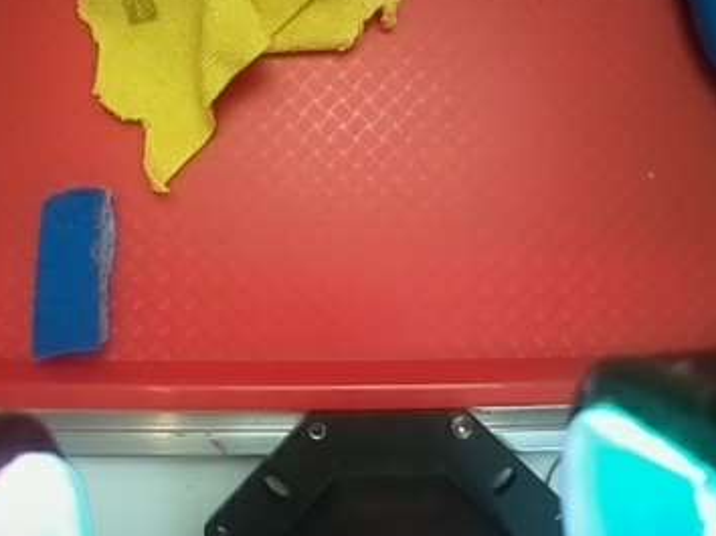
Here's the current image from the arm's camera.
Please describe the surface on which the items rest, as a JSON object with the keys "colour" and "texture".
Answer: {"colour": "red", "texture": "embossed woven pattern"}
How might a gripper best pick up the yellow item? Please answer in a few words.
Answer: Pinch a raised fold and lift.
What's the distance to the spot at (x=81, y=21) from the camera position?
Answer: approx. 304 mm
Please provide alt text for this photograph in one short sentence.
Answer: A yellow cloth and a blue rectangular piece lie on a red textured surface, with parts of a gripper visible below.
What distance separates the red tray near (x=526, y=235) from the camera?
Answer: approx. 314 mm
